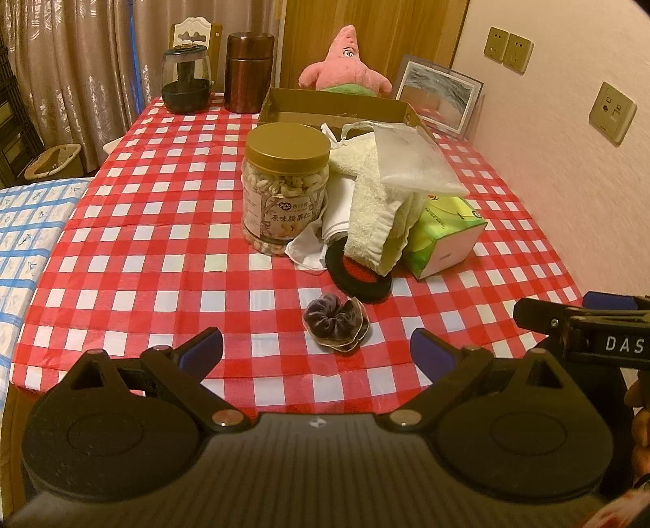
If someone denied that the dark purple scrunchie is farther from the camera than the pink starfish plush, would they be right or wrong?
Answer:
Right
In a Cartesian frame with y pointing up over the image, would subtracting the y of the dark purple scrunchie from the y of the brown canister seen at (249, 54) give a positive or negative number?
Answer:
Positive
